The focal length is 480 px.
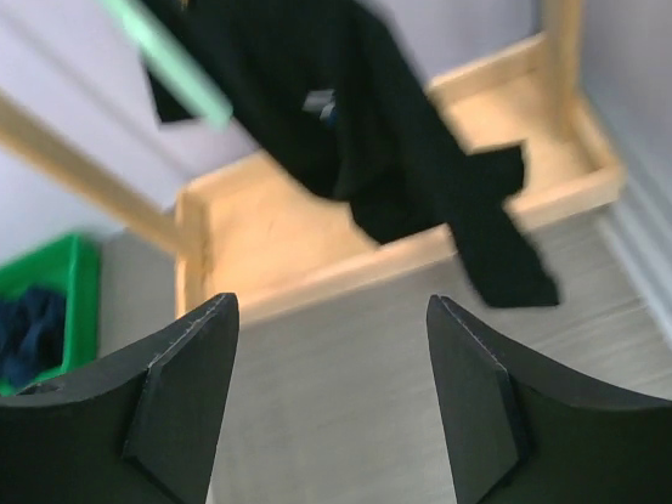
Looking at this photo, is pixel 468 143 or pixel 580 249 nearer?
pixel 580 249

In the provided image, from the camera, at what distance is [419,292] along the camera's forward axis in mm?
586

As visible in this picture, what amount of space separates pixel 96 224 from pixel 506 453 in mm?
854

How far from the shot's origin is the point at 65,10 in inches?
20.35

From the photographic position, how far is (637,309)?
19.34 inches

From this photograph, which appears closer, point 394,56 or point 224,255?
point 394,56

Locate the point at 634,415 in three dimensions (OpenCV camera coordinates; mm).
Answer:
(29, 16, 46)

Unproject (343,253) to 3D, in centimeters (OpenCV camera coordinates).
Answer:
(1.0, 0.2, 64.3)

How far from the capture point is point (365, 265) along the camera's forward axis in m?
0.577

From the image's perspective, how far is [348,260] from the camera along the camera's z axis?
1.922 feet

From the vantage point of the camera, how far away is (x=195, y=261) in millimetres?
684

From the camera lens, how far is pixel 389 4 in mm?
607

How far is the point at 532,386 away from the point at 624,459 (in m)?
0.028

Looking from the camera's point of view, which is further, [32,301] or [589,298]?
[32,301]

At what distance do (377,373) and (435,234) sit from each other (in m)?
0.177

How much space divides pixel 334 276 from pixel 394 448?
208 millimetres

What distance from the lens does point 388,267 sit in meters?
0.588

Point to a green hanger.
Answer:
[148,39]
